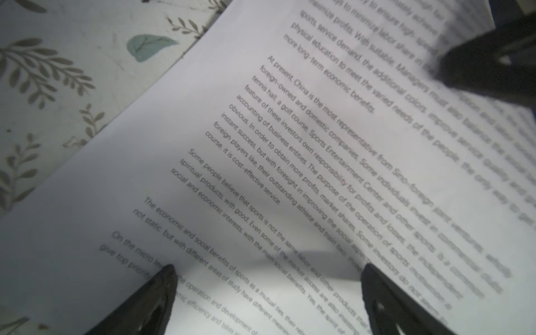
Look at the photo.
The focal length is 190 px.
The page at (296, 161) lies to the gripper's right.
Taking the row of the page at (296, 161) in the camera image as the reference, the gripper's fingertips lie below it.
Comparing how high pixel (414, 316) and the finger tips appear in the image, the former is lower.
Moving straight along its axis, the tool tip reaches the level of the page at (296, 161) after 3 cm.
